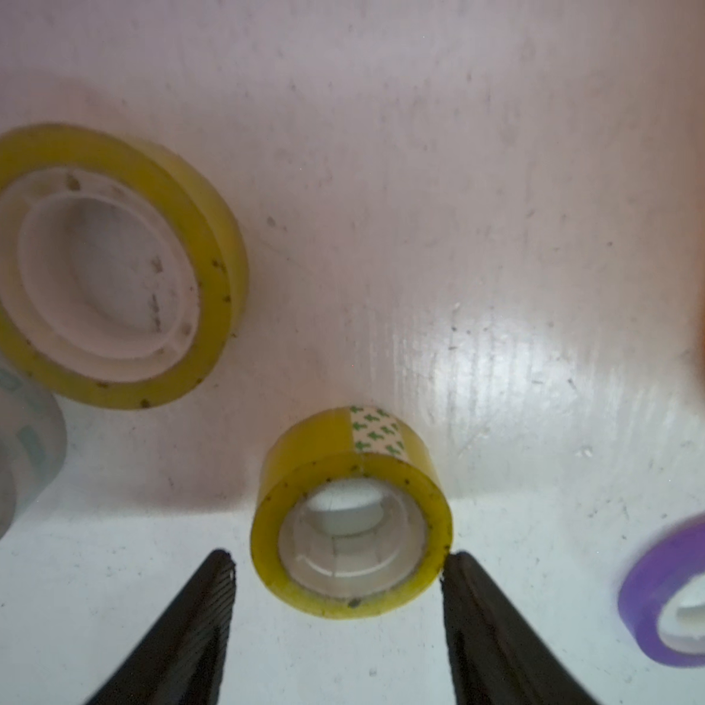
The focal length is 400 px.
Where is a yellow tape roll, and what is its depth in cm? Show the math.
Location: (52, 176)
Endpoints: (65, 395), (122, 140)
Size in pixels = sqrt((122 - 65)**2 + (395 - 140)**2) = 261 px
Actual size ~ 4.5 cm
Depth = focal length * actual size / size in pixels = 400 * 4.5 / 261 = 6.9 cm
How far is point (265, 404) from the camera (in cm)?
9.8
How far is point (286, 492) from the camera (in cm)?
8.7
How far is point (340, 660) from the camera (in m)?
0.135
